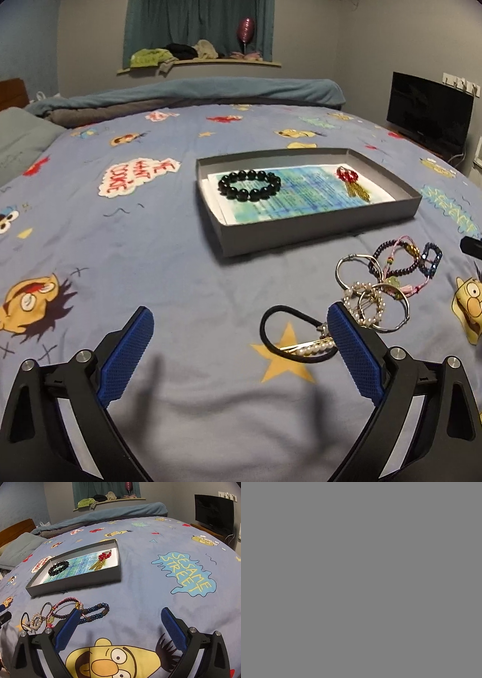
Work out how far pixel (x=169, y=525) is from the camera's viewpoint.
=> 22.2 in
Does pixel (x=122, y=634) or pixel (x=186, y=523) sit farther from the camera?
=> pixel (x=186, y=523)
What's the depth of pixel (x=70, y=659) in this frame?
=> 4.0 in
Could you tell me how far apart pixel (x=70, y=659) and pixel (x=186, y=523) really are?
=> 37.7 in
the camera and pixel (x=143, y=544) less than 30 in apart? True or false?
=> true
